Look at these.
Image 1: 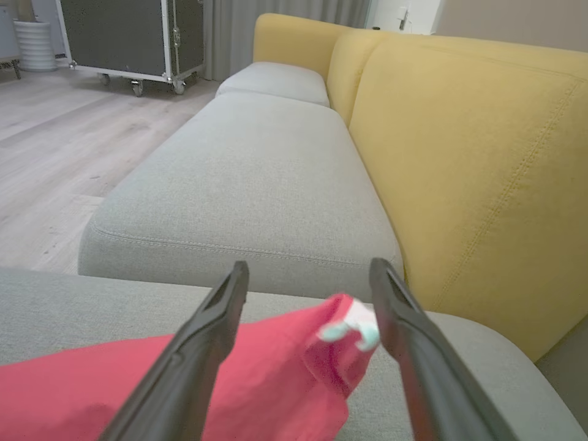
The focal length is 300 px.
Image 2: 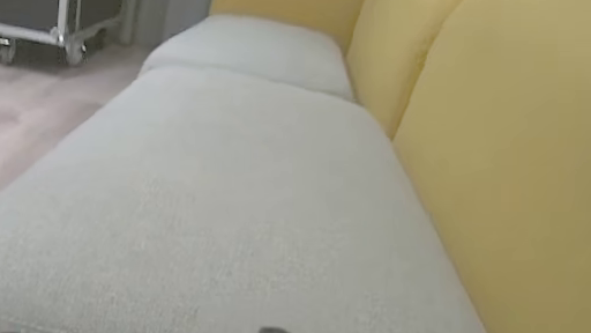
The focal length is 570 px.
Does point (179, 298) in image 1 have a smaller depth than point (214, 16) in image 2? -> Yes
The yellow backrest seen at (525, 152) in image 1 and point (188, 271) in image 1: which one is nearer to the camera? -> The yellow backrest seen at (525, 152) in image 1
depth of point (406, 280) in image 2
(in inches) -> Approximately 24.7 in
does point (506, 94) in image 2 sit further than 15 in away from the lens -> Yes
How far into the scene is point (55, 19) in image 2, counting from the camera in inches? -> Approximately 89.8 in
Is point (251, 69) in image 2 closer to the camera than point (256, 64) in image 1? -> Yes
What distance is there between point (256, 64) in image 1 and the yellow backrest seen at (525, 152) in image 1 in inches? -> Approximately 85.7 in
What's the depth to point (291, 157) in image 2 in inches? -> Approximately 34.1 in
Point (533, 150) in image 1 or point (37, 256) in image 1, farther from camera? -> Point (37, 256) in image 1
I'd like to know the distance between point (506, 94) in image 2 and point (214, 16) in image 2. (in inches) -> Approximately 69.0 in
